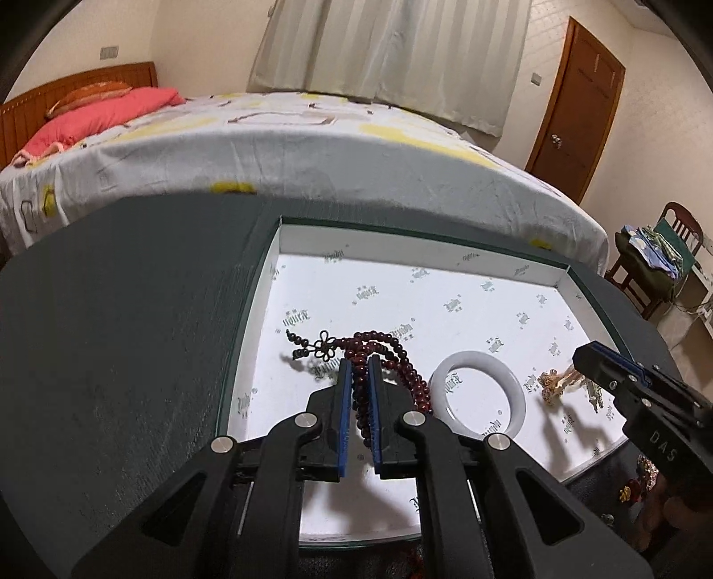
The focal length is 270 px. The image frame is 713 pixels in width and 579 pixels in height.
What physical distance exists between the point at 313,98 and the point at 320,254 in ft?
4.15

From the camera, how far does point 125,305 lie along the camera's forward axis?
0.16m

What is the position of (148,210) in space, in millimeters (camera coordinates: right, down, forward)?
(-290, -120, 276)

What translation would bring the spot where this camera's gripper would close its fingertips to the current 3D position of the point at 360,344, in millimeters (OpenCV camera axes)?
(0, -9, 19)

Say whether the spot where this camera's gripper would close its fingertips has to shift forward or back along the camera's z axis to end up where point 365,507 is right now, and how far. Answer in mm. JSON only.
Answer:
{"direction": "back", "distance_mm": 30}

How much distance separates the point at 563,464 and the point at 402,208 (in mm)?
387

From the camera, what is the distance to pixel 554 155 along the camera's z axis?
5.067 ft

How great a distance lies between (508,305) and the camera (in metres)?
0.23

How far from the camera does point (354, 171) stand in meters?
0.38

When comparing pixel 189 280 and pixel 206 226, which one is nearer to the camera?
pixel 189 280

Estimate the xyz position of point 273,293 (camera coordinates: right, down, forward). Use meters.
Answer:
(-0.062, -0.004, 0.191)

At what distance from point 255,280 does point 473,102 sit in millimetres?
1896

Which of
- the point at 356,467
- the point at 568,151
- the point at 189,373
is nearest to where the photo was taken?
the point at 356,467

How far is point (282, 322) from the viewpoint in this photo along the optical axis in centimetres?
17.3

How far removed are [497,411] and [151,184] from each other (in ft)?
1.82

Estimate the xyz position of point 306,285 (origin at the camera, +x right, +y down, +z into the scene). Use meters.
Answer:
(-0.040, -0.010, 0.203)

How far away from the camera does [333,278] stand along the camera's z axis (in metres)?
0.21

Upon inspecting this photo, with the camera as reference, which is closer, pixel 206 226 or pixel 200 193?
pixel 206 226

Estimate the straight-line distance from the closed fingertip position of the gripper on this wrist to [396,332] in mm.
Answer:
62

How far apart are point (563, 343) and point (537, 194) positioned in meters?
0.33

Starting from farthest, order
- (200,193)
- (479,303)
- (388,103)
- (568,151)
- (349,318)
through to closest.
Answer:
(568,151) > (388,103) > (200,193) > (479,303) > (349,318)

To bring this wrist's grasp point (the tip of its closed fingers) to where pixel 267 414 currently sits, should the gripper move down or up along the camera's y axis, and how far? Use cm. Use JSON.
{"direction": "down", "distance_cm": 2.6}

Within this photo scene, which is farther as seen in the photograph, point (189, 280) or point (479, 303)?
point (479, 303)

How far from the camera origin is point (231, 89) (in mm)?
1238

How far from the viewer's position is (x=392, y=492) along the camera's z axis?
0.355 ft

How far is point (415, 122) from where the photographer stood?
831 mm

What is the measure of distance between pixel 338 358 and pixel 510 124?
7.003ft
